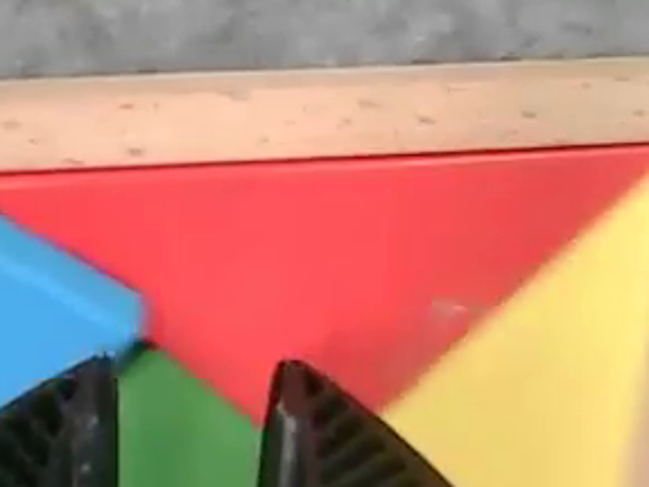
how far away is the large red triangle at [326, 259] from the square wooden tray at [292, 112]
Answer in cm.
approx 2.3 cm

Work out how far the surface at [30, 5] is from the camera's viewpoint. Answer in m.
Approximately 0.135 m.

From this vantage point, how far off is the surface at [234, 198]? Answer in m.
0.144 m from the camera.

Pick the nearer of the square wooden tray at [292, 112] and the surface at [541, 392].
The square wooden tray at [292, 112] is closer to the camera.

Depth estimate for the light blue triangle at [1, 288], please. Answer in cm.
I'd say 13.7 cm.

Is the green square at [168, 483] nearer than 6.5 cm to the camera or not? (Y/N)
N.

